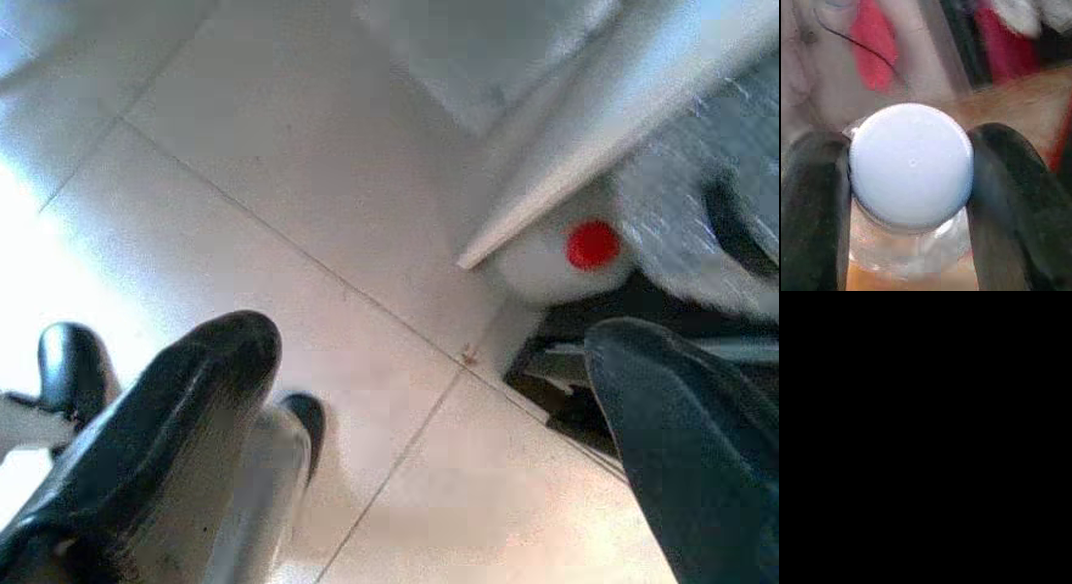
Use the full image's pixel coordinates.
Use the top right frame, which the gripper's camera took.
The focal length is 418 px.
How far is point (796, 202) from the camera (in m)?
0.069
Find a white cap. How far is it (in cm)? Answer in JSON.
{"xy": [912, 167], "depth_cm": 8.8}
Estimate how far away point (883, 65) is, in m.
1.024
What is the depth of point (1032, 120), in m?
0.617
